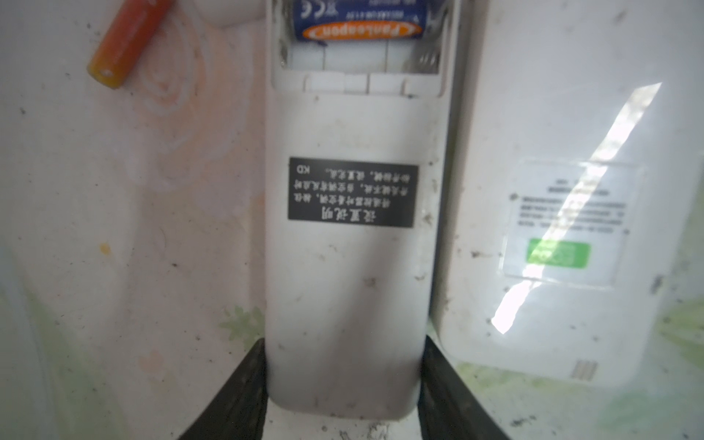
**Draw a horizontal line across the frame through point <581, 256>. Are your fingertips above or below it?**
Below.

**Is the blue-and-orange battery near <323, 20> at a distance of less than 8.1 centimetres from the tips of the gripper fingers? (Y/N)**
N.

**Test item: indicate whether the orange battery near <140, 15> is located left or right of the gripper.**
left

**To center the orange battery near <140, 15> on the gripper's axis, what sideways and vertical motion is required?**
7.3 centimetres to the left; 10.7 centimetres up.

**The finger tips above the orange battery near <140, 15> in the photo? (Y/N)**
N.

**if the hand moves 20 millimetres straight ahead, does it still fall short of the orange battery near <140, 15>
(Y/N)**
Y.

